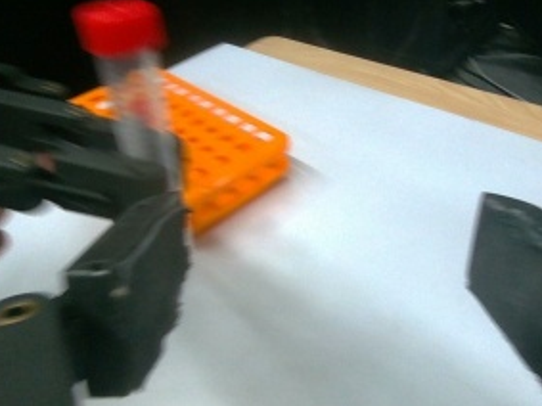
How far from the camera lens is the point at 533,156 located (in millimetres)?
357

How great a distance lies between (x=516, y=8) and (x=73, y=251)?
6.670ft

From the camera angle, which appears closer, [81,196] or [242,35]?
[81,196]

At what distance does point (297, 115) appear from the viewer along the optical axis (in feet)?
1.51

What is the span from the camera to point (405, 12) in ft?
4.72

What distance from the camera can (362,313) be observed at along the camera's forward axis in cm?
26.9

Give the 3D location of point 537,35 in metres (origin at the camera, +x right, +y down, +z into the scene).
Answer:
(1.024, -0.645, 1.543)

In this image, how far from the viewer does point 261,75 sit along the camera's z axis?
54.7cm

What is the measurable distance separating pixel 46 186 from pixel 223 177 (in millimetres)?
181

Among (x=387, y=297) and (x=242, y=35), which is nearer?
(x=387, y=297)

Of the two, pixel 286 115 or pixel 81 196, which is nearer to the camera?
pixel 81 196

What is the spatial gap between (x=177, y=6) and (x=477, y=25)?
1287 mm

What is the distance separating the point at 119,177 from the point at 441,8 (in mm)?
1585

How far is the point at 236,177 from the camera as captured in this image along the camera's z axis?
1.059 ft

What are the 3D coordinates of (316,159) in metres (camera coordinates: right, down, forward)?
(0.044, -0.041, 0.396)

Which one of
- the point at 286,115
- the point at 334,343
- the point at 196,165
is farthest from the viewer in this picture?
the point at 286,115

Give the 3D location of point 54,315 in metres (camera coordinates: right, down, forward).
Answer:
(-0.032, 0.017, 0.063)

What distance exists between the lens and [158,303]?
78 millimetres

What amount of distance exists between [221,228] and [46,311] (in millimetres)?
280

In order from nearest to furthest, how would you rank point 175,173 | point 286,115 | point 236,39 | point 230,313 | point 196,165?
point 175,173 < point 230,313 < point 196,165 < point 286,115 < point 236,39

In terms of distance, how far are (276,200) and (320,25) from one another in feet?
4.73

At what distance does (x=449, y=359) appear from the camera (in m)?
0.24

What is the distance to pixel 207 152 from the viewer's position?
34.9 centimetres
